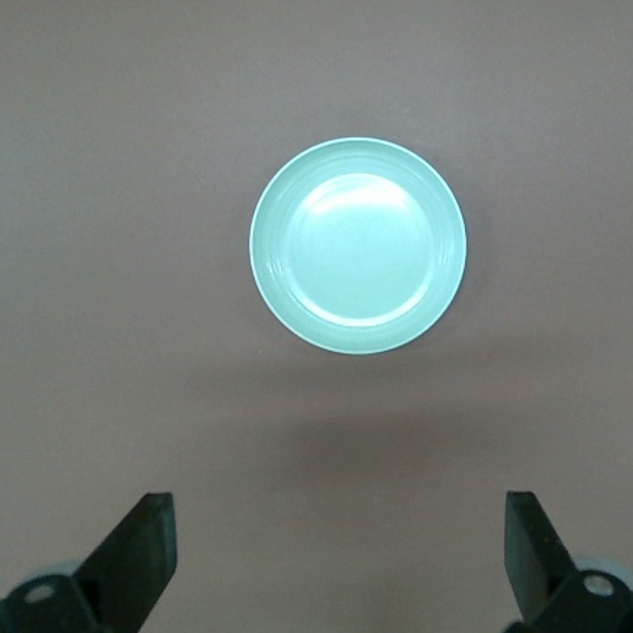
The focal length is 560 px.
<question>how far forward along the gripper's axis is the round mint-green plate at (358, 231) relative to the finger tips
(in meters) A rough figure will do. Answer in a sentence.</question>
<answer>Measured along the approach axis, the fingertips are short of the round mint-green plate at (358, 231) by 0.37 m.</answer>
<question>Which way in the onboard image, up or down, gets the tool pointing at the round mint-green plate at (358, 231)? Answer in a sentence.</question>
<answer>In the wrist camera frame, the gripper points at the round mint-green plate at (358, 231) by going up.</answer>
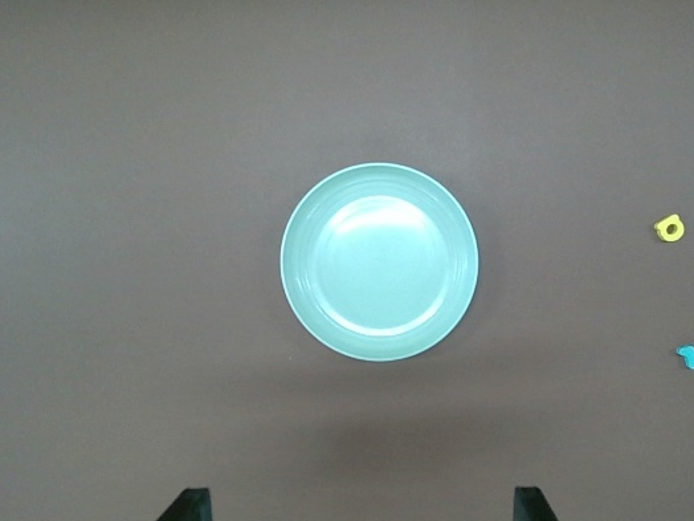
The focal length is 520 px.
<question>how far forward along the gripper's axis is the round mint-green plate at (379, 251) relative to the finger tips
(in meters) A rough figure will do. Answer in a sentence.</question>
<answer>Measured along the approach axis, the fingertips are short of the round mint-green plate at (379, 251) by 0.37 m.</answer>
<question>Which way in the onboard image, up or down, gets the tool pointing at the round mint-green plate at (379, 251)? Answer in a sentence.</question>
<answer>In the wrist camera frame, the gripper points at the round mint-green plate at (379, 251) by going up.</answer>
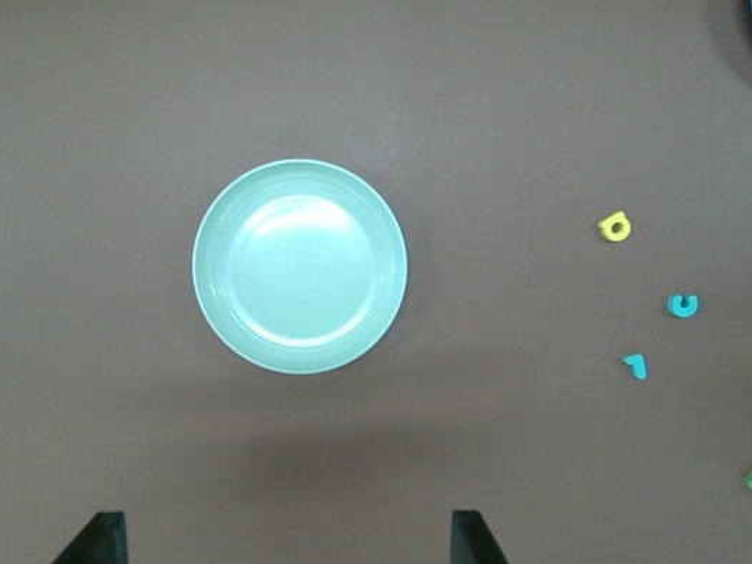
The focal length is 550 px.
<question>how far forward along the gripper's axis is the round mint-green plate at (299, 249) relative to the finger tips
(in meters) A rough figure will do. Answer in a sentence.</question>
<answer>Measured along the approach axis, the fingertips are short of the round mint-green plate at (299, 249) by 0.37 m.</answer>
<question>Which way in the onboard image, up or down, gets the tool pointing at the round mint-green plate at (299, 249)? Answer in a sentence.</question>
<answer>In the wrist camera frame, the gripper points at the round mint-green plate at (299, 249) by going up.</answer>
